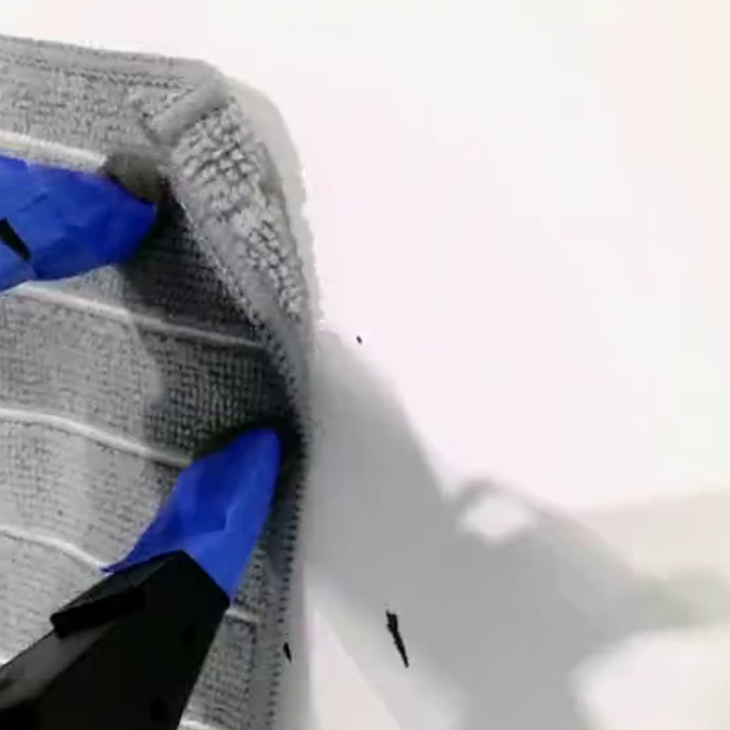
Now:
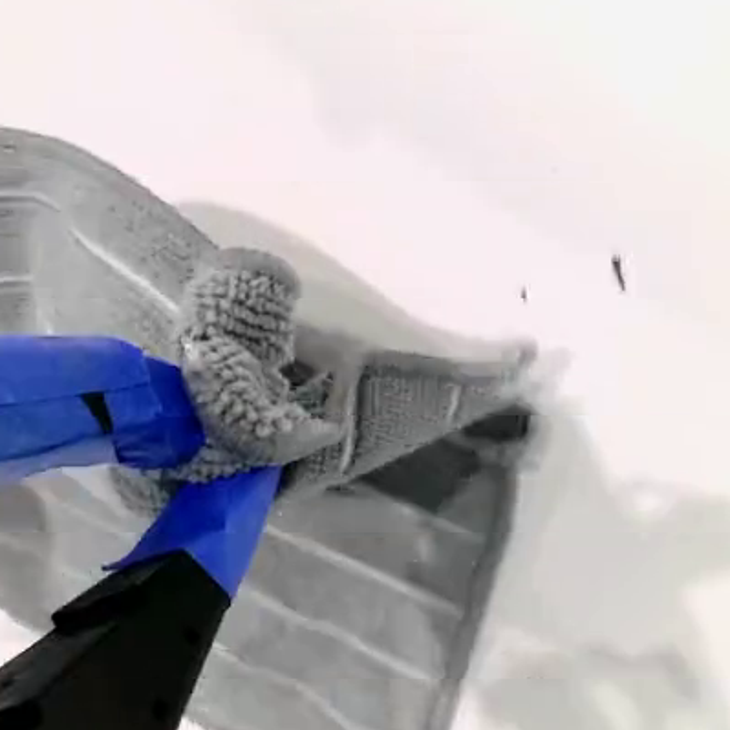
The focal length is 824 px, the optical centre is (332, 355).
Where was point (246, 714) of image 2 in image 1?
out of view
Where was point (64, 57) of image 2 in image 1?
out of view
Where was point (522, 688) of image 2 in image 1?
out of view
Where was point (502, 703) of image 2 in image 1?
out of view
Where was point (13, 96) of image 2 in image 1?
out of view
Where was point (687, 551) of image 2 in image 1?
out of view
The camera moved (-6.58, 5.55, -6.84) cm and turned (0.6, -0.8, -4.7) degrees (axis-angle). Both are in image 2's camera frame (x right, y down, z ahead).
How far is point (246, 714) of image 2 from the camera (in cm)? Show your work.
Match in image 1: out of view, so can't triangulate
Depth by eye ≈ 28.2 cm
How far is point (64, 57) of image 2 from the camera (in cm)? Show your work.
Match in image 1: out of view, so can't triangulate
Depth by eye ≈ 27.0 cm
